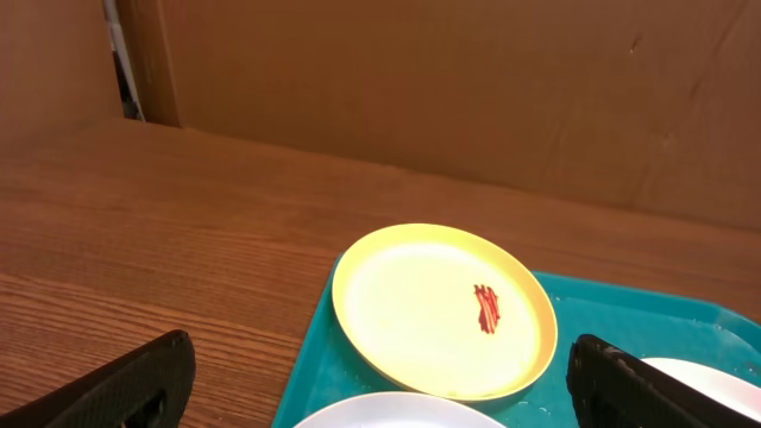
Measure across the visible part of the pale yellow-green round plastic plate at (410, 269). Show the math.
Real size: about 18.1 cm
Edges: (333, 284), (557, 340)
Apparent size = sqrt((557 - 333)^2 + (340 - 284)^2) = 231 px
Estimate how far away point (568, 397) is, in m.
0.279
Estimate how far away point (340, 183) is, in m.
0.533
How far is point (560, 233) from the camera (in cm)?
49.1
